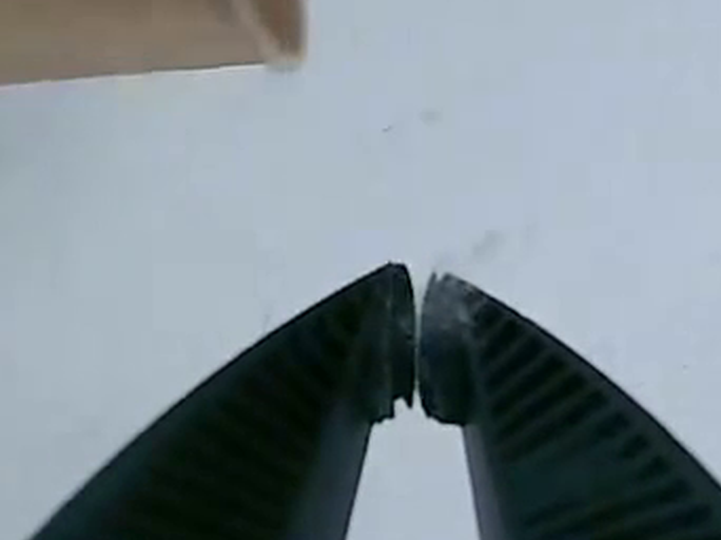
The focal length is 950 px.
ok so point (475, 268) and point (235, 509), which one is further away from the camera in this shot point (475, 268)
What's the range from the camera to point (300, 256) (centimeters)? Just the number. 26.3
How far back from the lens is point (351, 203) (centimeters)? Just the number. 25.7
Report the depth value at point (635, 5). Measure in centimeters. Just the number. 23.7
